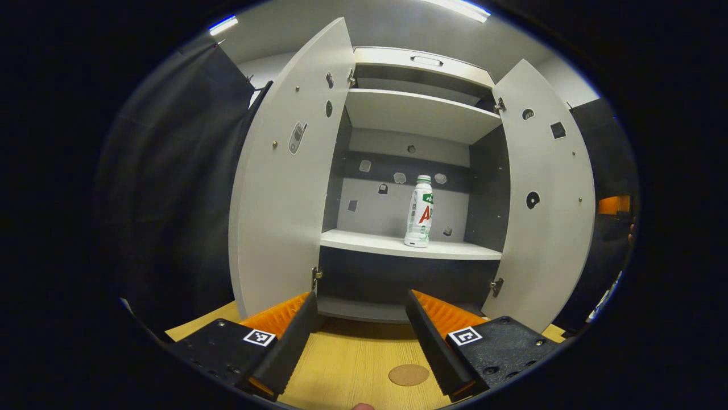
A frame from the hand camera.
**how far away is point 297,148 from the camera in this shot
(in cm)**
21.9

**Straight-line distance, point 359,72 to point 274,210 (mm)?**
614

